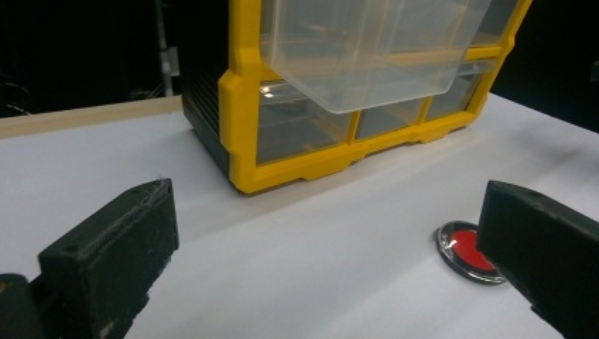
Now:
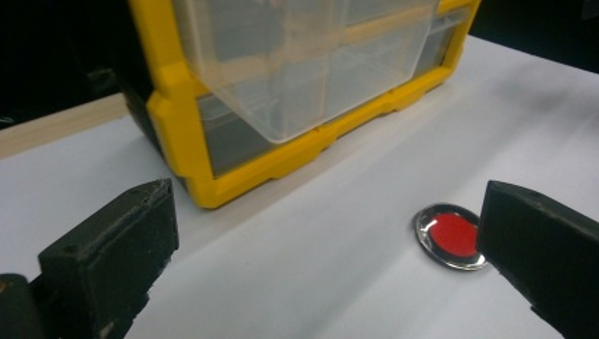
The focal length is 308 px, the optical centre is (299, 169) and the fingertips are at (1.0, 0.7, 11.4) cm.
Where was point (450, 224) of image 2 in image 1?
[470, 240]
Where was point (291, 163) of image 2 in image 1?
[322, 168]
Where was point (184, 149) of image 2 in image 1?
[240, 125]
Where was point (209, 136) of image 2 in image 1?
[261, 124]
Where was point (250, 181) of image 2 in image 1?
[285, 175]
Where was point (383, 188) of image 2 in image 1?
[407, 203]
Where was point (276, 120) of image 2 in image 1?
[336, 101]
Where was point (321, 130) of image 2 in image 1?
[353, 144]
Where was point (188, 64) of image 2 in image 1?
[261, 54]
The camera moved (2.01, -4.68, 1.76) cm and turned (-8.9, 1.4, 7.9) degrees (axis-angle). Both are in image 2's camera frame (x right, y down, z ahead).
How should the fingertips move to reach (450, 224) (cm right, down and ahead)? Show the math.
In image 1: (470, 240)
Lens distortion: small
With the camera's turn undone = (470, 240) rotated by (8.9, -1.4, -7.9) degrees = (462, 168)
Shift in y = 168 - 224 = -56 px
Pixels from centre = 168 - 169 = -1 px
Depth = (focal length * move down - pixels from centre * move ahead) / shift = (308 * (-4.68) - (-1) * 1.76) / (-56) = (-1441.44 - (-1.76)) / (-56) = -1439.68 / (-56) = 25.7 cm
Right of the camera = (x - centre x) * depth / focal length = (450 - 299) * 25.7 / 308 = 12.6 cm
Down from the camera = (y - centre y) * depth / focal length = (224 - 169) * 25.7 / 308 = 4.6 cm
From the fingertips = (right, down, depth) - fingertips = (12.6, 4.6, 25.7) - (1.0, 0.7, 11.4) = (11.6, 3.9, 14.3) cm
Between the fingers? no
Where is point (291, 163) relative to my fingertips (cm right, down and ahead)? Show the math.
In image 1: (322, 168)
Lens distortion: small
With the camera's turn undone = (322, 168) rotated by (8.9, -1.4, -7.9) degrees = (311, 117)
Shift in y = 117 - 163 = -46 px
Pixels from centre = 117 - 169 = -52 px
Depth = (focal length * move down - pixels from centre * move ahead) / shift = (308 * (-4.68) - (-52) * 1.76) / (-46) = (-1441.44 - (-91.52)) / (-46) = -1349.92 / (-46) = 29.3 cm
Right of the camera = (x - centre x) * depth / focal length = (291 - 299) * 29.3 / 308 = -0.8 cm
Down from the camera = (y - centre y) * depth / focal length = (163 - 169) * 29.3 / 308 = -0.6 cm
From the fingertips = (right, down, depth) - fingertips = (-0.8, -0.6, 29.3) - (1.0, 0.7, 11.4) = (-1.8, -1.3, 17.9) cm
Between the fingers? no
